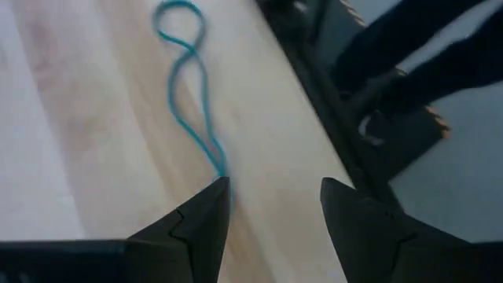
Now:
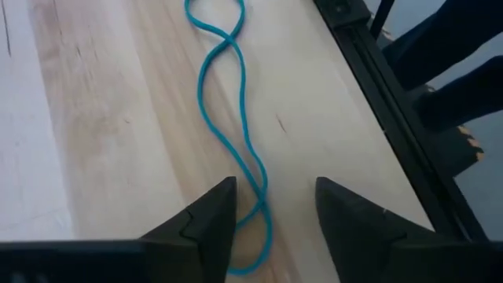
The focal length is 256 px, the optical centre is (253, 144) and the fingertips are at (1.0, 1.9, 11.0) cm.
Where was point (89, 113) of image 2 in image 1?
[79, 117]
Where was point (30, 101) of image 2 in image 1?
[28, 108]
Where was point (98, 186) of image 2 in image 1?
[92, 177]
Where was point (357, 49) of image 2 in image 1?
[300, 54]
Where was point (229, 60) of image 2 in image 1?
[193, 67]
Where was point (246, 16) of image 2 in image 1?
[206, 28]
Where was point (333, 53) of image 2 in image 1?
[279, 57]
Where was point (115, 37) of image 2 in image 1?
[96, 51]
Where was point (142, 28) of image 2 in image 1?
[119, 42]
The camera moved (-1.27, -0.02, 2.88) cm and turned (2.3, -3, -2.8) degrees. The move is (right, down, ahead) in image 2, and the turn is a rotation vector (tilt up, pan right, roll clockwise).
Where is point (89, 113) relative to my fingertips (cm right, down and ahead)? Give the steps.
Same point in image 1: (79, 117)
Lens distortion: small
With the camera's turn undone = (79, 117) rotated by (-2.3, 3, 2.8) degrees = (100, 120)
Shift in x = 100 − 89 = 11 px
Pixels from centre = 100 − 253 = -153 px
Depth = (focal length × move right − pixels from centre × move ahead) ÷ shift = (256 × (-1.27) − (-153) × 2.88) ÷ 11 = (-325.12 − (-440.64)) ÷ 11 = 115.52 ÷ 11 = 10.5 cm
Right of the camera = (x − centre x) × depth ÷ focal length = (89 − 253) × 10.5 ÷ 256 = -6.7 cm
Down from the camera = (y − centre y) × depth ÷ focal length = (113 − 144) × 10.5 ÷ 256 = -1.3 cm
From the fingertips = (right, down, depth) − fingertips = (-6.7, -1.3, 10.5) − (1.0, 1.9, 11.0) = (-7.7, -3.2, -0.5) cm
Would the fingertips close on that exact spot? no
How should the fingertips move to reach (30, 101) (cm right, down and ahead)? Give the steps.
Same point in image 1: (28, 108)
Lens distortion: small
With the camera's turn undone = (28, 108) rotated by (-2.3, 3, 2.8) degrees = (54, 110)
Shift in x = 54 − 30 = 24 px
Pixels from centre = 54 − 253 = -199 px
Depth = (focal length × move right − pixels from centre × move ahead) ÷ shift = (256 × (-1.27) − (-199) × 2.88) ÷ 24 = (-325.12 − (-573.12)) ÷ 24 = 248 ÷ 24 = 10.3 cm
Right of the camera = (x − centre x) × depth ÷ focal length = (30 − 253) × 10.3 ÷ 256 = -9.0 cm
Down from the camera = (y − centre y) × depth ÷ focal length = (101 − 144) × 10.3 ÷ 256 = -1.7 cm
From the fingertips = (right, down, depth) − fingertips = (-9.0, -1.7, 10.3) − (1.0, 1.9, 11.0) = (-10.0, -3.6, -0.7) cm
Would the fingertips close on that exact spot? no
